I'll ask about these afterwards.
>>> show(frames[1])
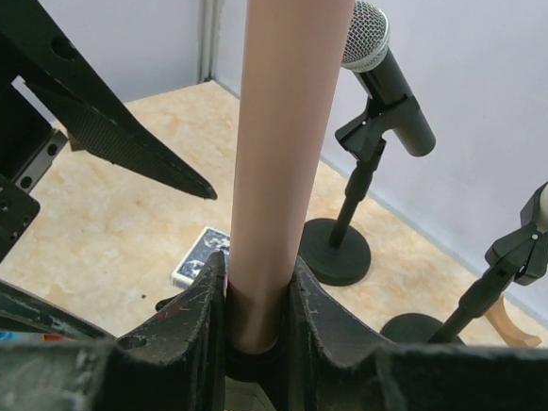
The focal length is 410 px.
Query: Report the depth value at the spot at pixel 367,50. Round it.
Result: 32 centimetres
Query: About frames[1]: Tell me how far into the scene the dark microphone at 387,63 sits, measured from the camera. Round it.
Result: 35 centimetres
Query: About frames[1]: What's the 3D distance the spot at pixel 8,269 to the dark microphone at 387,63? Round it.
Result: 45 centimetres
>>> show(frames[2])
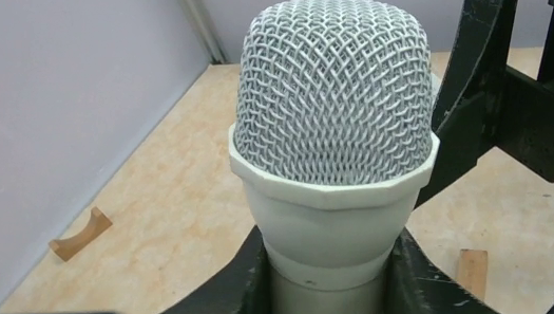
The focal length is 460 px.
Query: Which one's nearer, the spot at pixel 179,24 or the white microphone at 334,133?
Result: the white microphone at 334,133
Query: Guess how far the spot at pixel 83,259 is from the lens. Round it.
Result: 62 centimetres
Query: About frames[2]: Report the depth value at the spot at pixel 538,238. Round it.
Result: 40 centimetres
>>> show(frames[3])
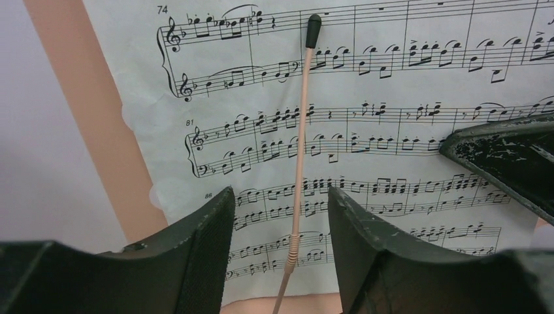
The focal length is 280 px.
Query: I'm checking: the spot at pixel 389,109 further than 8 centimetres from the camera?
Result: yes
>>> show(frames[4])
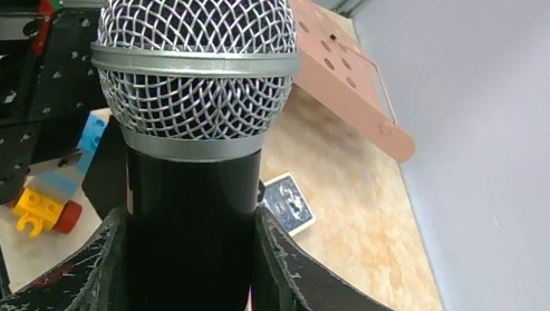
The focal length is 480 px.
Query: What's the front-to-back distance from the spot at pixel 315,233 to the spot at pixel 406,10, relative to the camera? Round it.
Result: 26 centimetres
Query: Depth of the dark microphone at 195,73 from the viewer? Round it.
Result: 10 centimetres
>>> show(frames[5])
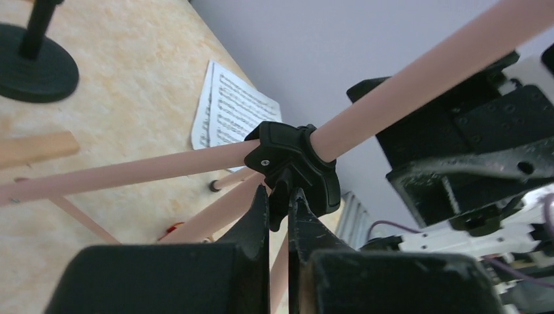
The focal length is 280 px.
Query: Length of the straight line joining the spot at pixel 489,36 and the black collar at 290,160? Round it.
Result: 10 centimetres
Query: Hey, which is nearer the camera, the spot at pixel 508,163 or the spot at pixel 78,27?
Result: the spot at pixel 508,163
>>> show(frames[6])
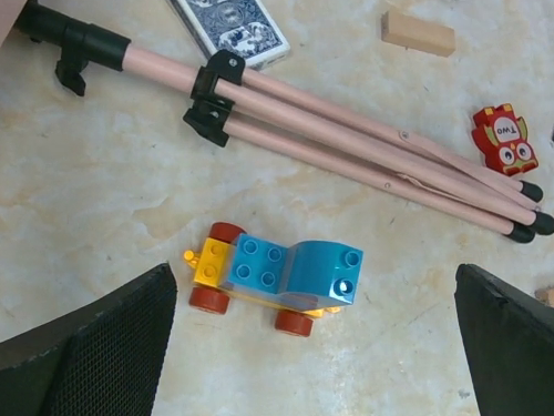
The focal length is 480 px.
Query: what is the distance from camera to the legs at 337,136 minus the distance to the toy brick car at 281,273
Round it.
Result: 6 centimetres
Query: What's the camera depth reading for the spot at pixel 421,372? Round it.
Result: 38 centimetres
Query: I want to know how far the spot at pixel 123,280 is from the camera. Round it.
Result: 34 centimetres
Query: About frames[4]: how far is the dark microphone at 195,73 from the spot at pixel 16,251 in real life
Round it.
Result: 32 centimetres
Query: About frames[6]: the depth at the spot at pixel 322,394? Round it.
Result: 36 centimetres
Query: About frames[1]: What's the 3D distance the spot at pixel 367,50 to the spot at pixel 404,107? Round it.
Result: 9 centimetres
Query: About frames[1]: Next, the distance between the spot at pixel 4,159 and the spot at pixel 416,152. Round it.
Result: 41 centimetres
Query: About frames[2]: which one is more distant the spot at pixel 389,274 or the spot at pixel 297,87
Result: the spot at pixel 389,274
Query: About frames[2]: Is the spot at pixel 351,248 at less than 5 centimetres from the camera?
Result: no
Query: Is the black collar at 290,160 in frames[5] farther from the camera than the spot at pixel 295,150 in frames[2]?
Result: yes
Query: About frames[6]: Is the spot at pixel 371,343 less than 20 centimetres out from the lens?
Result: no
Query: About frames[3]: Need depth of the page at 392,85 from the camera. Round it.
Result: 13 centimetres
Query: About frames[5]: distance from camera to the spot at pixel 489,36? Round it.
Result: 11 centimetres
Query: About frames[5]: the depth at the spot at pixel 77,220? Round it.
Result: 30 centimetres
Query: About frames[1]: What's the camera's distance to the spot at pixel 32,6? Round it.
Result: 14 centimetres
